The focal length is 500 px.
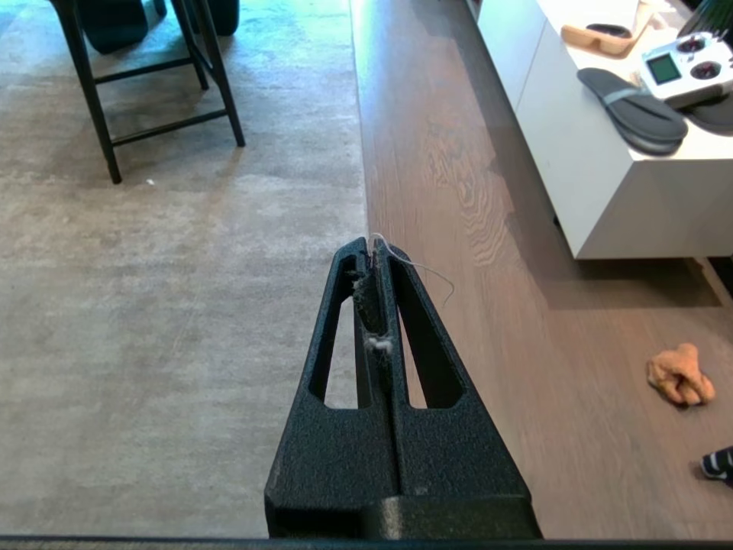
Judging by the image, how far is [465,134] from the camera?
65.93 inches

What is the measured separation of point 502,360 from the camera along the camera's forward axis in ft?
3.81

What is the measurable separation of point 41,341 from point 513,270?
3.868 ft

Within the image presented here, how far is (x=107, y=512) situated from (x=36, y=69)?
67.39 inches

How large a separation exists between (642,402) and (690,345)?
167 mm

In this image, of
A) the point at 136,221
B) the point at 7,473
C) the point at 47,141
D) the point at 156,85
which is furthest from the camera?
the point at 156,85

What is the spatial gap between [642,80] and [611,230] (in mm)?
324

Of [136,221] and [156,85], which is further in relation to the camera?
[156,85]

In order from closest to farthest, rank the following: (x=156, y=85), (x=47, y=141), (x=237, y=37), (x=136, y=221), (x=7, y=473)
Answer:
(x=7, y=473) → (x=136, y=221) → (x=47, y=141) → (x=156, y=85) → (x=237, y=37)

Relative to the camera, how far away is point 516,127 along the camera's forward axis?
5.629ft

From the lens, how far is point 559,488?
993mm

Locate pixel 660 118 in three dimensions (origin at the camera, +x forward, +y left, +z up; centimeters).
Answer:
(101.1, -56.7, 30.3)

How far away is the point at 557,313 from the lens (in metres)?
1.25

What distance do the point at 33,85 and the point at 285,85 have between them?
0.93 metres

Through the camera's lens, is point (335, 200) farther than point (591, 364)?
Yes

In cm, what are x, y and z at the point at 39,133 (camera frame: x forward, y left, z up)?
(157.2, 108.7, 47.2)

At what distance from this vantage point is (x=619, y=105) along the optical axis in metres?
1.04

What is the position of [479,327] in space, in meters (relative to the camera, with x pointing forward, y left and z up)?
(1.214, -0.268, -0.126)

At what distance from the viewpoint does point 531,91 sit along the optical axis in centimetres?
148.2

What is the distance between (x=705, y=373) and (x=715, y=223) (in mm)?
337

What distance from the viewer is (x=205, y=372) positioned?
1.09 meters

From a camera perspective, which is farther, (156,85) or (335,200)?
(156,85)

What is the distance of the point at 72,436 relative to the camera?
98.6 centimetres
